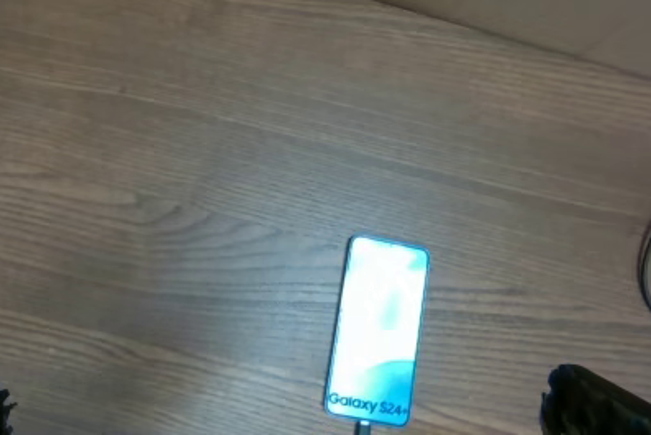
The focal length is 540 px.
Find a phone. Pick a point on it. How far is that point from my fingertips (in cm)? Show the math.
Where the fingertips would meet: pixel (255, 395), depth ≈ 9.5 cm
Phone: pixel (387, 265), depth ≈ 48.6 cm
Forward = object depth − fingertip depth = 48.6 − 9.5 = 39.1 cm
Right of the fingertips ≈ 11.7 cm
Down from the fingertips ≈ 1.9 cm
Total distance = √(forward² + right² + down²) = √(39.1² + 11.7² + 1.9²) = 40.9 cm
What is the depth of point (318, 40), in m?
0.529
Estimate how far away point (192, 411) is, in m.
0.449
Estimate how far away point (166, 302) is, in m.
0.463
